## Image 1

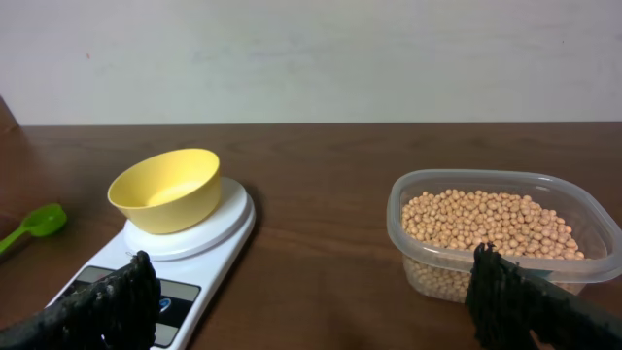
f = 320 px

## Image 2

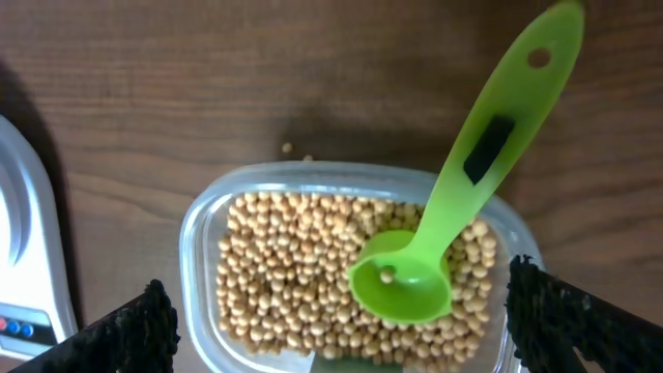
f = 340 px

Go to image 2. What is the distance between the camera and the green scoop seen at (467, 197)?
Somewhere near 13.0 cm.
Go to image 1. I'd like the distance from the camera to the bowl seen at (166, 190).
38.3 cm, roughly.
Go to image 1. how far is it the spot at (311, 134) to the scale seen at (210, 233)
Estimated: 31.7 cm.
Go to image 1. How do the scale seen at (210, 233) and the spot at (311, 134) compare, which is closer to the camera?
I'd say the scale seen at (210, 233).
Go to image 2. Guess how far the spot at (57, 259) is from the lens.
Around 26.2 cm.
